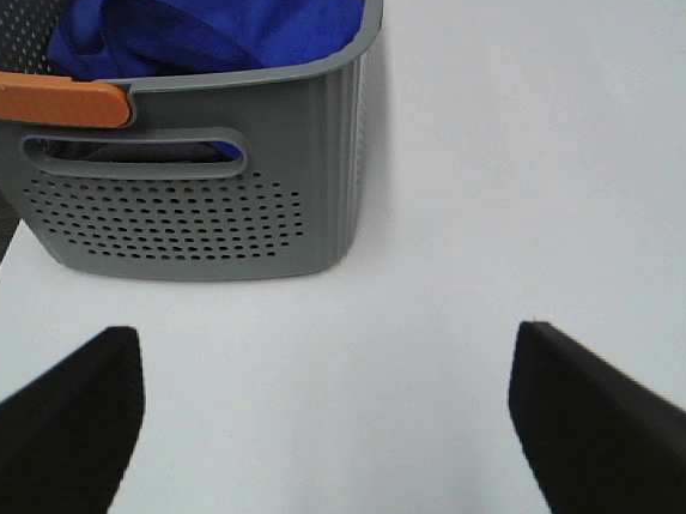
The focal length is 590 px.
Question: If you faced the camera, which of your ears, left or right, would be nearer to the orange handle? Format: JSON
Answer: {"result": "right"}

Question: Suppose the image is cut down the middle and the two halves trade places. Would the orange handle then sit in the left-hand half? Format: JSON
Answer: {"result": "no"}

